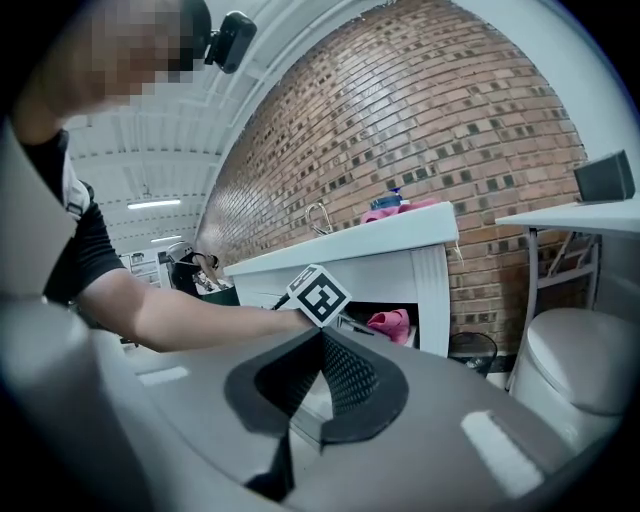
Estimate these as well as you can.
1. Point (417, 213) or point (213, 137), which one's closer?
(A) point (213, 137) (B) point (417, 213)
(B) point (417, 213)
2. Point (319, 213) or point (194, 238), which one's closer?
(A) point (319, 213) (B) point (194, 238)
(A) point (319, 213)
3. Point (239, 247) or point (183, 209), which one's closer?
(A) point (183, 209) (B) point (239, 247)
(B) point (239, 247)
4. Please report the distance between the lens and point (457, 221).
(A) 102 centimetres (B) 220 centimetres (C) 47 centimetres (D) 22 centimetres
(C) 47 centimetres
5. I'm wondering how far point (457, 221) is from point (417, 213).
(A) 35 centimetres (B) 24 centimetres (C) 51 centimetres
(C) 51 centimetres
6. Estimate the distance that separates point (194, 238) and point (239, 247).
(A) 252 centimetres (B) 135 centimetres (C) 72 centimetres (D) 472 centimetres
(D) 472 centimetres
